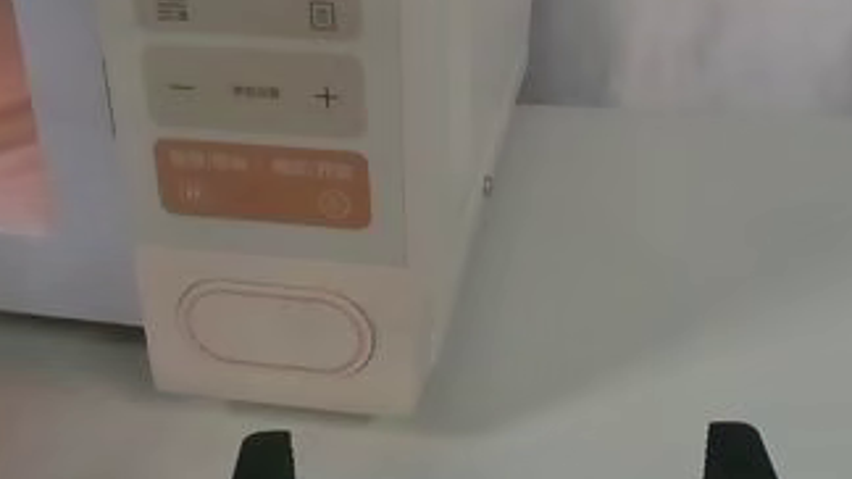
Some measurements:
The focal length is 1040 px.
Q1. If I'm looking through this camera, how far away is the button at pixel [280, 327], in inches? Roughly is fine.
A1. 12 inches

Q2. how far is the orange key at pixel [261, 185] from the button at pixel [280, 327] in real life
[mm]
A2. 46 millimetres

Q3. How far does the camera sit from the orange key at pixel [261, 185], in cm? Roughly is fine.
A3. 28 centimetres

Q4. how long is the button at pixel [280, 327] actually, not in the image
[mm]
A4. 59 millimetres

